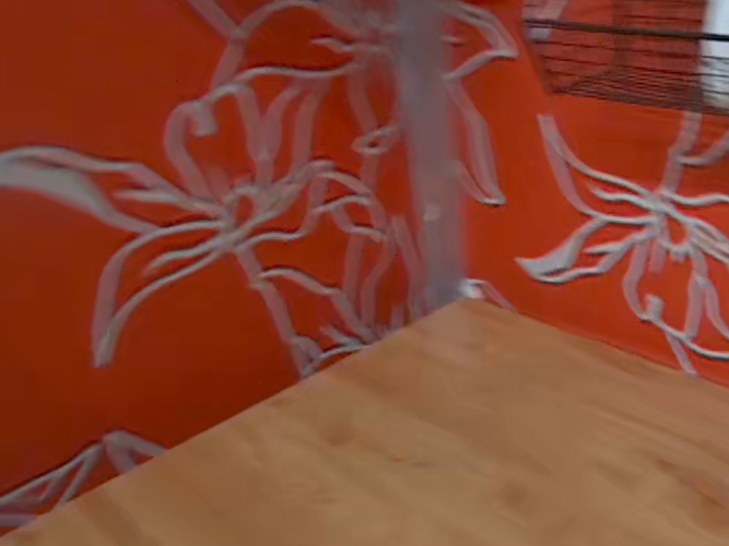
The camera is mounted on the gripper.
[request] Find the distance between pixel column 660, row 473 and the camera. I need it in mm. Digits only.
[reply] 550
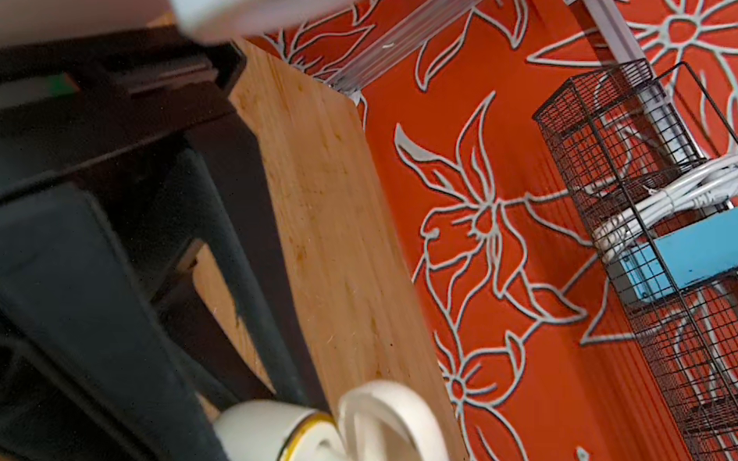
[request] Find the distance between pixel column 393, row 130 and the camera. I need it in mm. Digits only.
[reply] 875
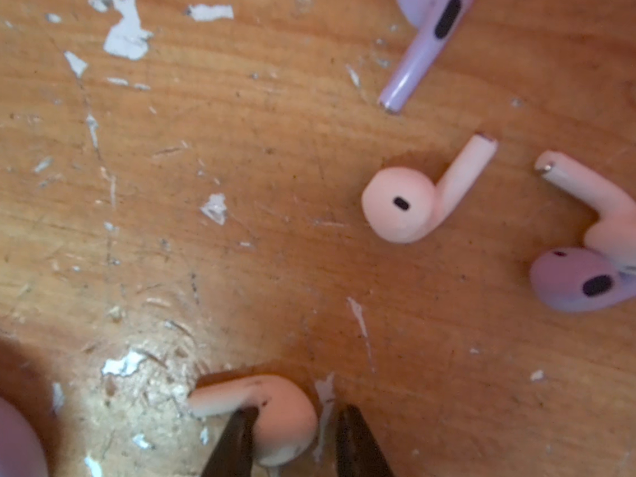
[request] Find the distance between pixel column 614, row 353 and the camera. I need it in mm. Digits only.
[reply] 102
